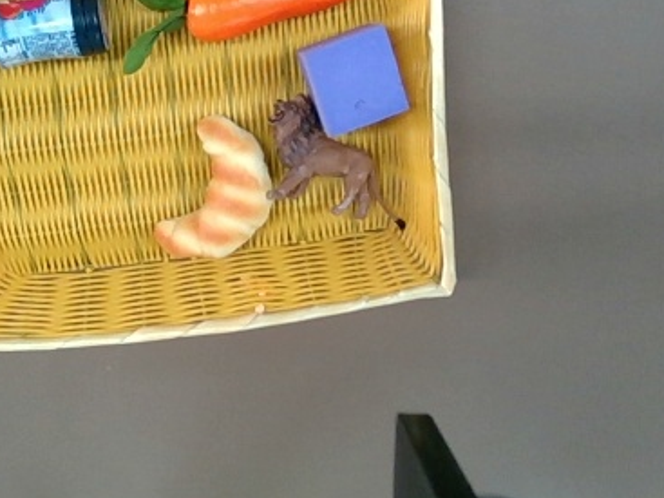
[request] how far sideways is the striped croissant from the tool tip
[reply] right by 0.009 m
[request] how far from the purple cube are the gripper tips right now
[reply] 0.353 m
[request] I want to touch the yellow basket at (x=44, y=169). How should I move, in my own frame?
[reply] left by 0.142 m, up by 0.017 m, forward by 0.395 m
